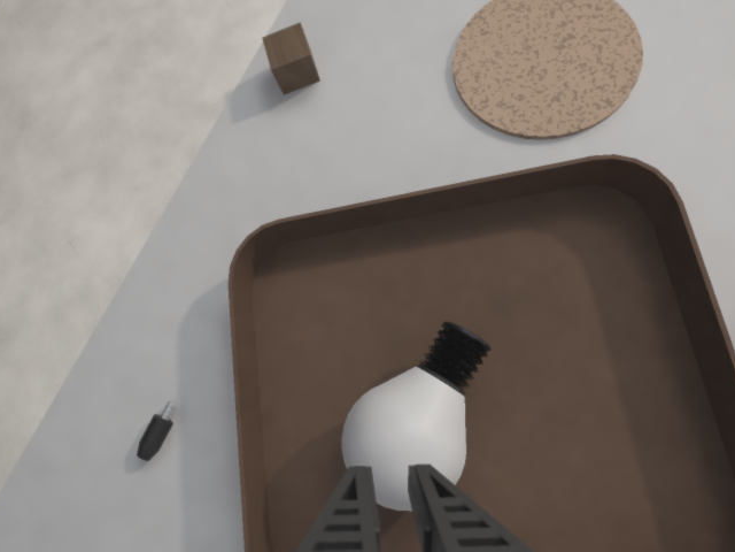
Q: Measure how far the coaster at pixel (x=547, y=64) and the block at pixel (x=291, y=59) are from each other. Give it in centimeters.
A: 15.1 cm
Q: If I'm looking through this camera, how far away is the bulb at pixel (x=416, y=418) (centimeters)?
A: 21.6 cm
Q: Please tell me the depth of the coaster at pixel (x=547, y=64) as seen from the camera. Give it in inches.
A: 12.1 in
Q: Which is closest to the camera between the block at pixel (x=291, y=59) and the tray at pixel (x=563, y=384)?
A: the tray
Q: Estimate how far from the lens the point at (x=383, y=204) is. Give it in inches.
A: 10.6 in
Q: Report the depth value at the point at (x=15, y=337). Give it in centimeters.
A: 31.9 cm
